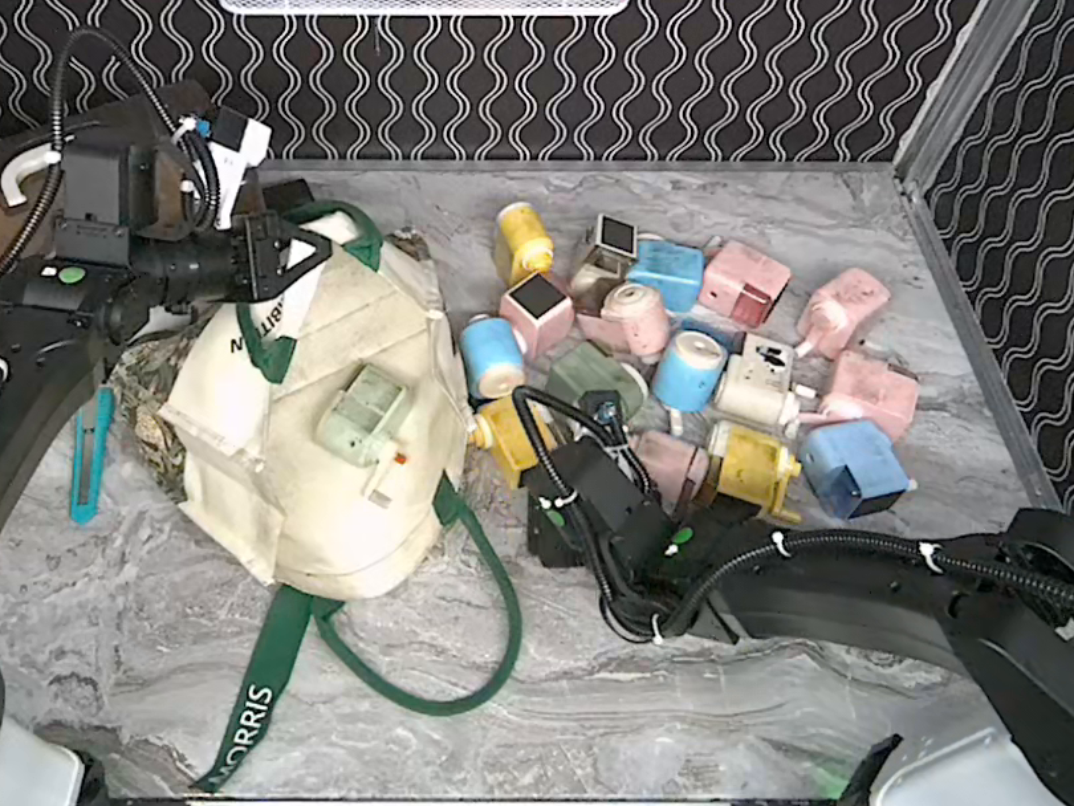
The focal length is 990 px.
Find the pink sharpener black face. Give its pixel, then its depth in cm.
(540, 309), 99.8 cm
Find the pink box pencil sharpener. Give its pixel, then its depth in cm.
(744, 284), 105.4 cm
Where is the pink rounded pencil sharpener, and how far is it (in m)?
(843, 310), 1.000 m
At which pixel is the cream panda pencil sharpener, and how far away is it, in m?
(755, 387), 0.981 m
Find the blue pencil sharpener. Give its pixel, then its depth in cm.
(675, 271), 105.8 cm
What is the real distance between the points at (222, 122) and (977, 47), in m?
0.862
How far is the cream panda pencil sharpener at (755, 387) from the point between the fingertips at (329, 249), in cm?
46.7
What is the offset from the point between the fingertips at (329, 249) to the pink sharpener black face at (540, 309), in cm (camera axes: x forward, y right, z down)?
19.2, 20.1, 5.6
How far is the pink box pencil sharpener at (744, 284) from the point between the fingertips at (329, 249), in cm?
49.5
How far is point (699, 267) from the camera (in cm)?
106.5
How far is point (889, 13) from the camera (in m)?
1.100
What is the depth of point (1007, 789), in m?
0.535
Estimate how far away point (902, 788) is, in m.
0.624
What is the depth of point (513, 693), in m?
0.844
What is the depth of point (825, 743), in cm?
81.8
